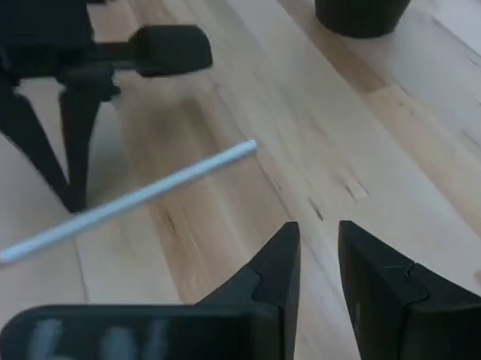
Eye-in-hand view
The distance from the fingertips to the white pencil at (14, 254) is 18.8 cm.
